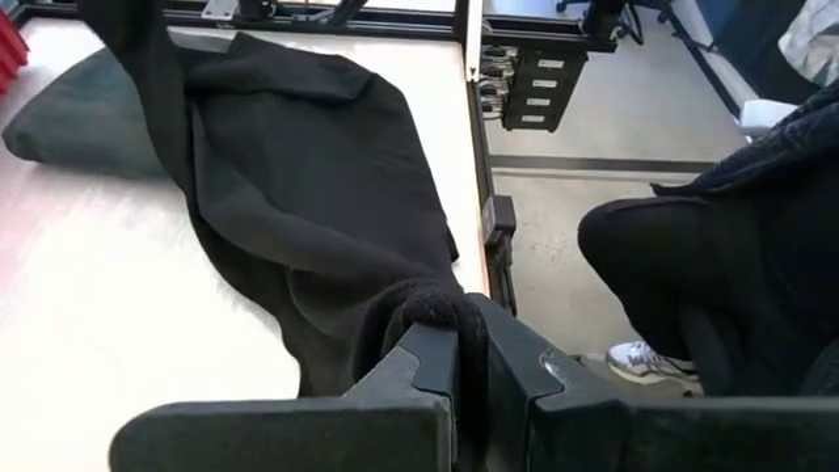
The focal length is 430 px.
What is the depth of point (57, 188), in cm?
51.3
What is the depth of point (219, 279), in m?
0.459
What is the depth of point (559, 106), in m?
0.912
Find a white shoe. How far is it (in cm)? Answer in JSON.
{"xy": [636, 362], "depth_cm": 110.7}
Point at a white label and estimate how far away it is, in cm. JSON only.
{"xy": [546, 63], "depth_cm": 83.1}
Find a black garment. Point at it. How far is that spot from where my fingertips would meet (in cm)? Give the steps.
Where the fingertips would meet: pixel (462, 314), depth ≈ 11.0 cm
Black garment: pixel (671, 247), depth ≈ 77.8 cm
Forward = object depth - fingertip depth = 77.8 - 11.0 = 66.8 cm
Right of the fingertips ≈ 44.9 cm
Down from the fingertips ≈ -0.5 cm
Total distance = √(forward² + right² + down²) = √(66.8² + 44.9² + (-0.5)²) = 80.5 cm
